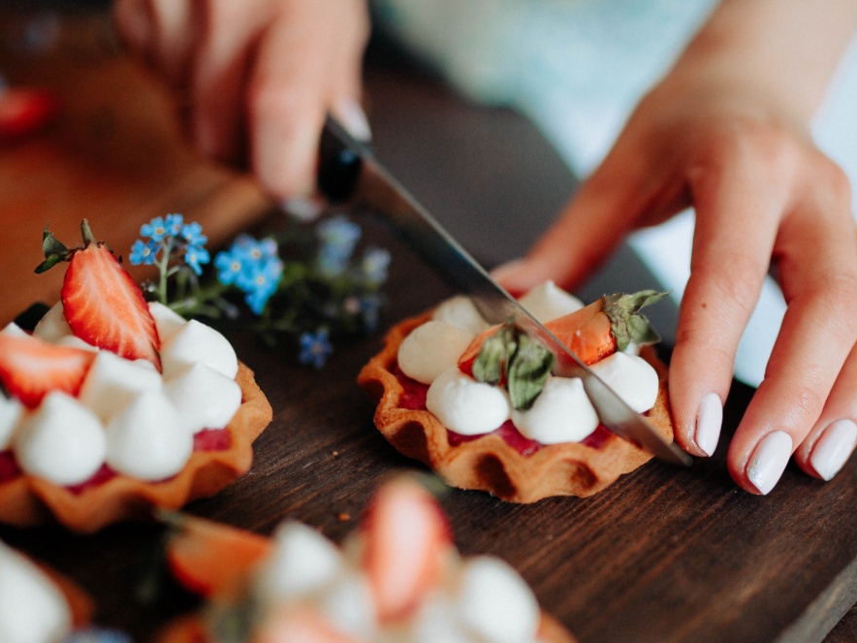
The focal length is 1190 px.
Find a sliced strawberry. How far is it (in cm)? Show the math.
Pixel: (403, 547)
Endpoints: (396, 621), (408, 477)
Size in pixels = √((408 − 396)² + (621 − 477)²) = 144 px
Real size ≈ 2.8 cm
Distance from the camera = focal length × real size / size in pixels = 1190 × 2.8 / 144 = 23.1 cm
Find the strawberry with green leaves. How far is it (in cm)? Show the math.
Pixel: (102, 299)
Endpoints: (48, 229), (156, 369)
Size in pixels = √((156 − 48)² + (369 − 229)²) = 177 px
Real size ≈ 4.2 cm
Distance from the camera = focal length × real size / size in pixels = 1190 × 4.2 / 177 = 28.2 cm
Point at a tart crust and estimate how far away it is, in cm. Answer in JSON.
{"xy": [94, 496], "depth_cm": 26.6}
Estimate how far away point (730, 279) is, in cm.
32.1
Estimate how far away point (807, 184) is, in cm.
35.7
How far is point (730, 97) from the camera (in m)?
0.384
